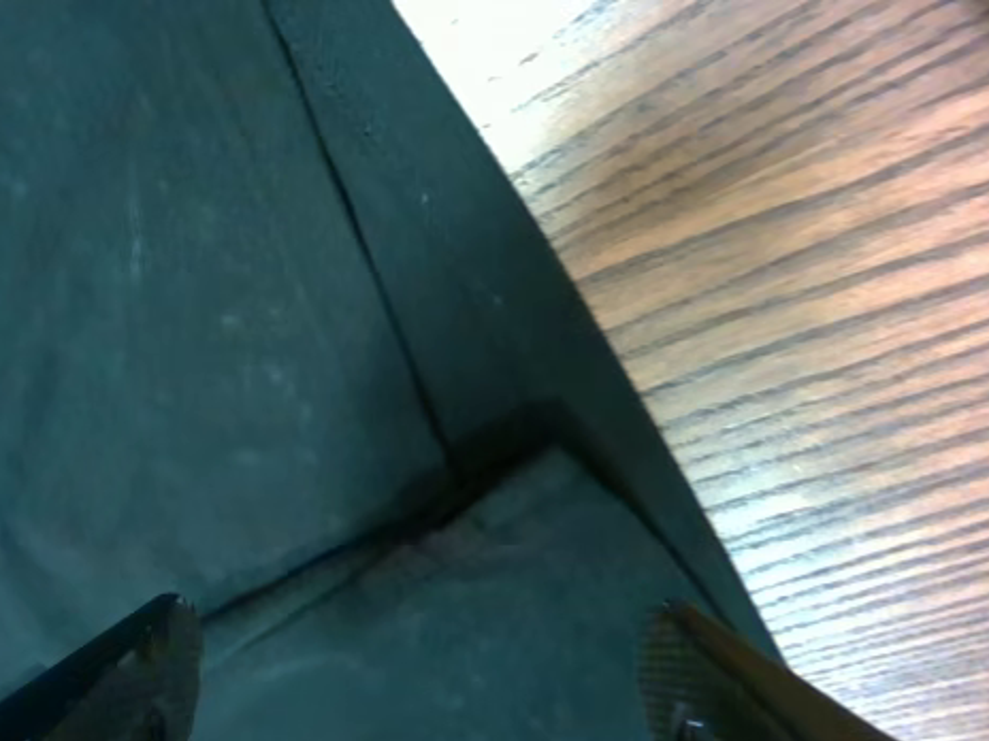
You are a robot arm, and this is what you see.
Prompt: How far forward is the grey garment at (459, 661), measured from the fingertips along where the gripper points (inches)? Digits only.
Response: 2.6

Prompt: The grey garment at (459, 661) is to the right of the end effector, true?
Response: Yep

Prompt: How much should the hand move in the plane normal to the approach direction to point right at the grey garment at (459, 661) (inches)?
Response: 0.4 to the right, 2.9 down

